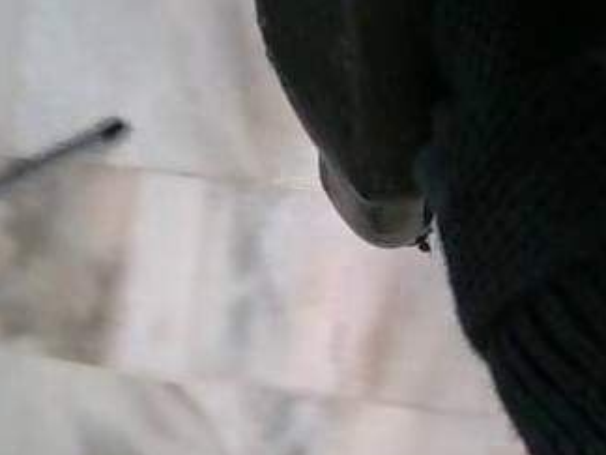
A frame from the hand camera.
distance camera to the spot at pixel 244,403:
100 centimetres
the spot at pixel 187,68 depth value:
95 centimetres
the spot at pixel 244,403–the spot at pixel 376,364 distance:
20 centimetres
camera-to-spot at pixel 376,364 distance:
91 centimetres
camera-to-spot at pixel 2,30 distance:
105 centimetres
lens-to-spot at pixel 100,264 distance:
106 centimetres
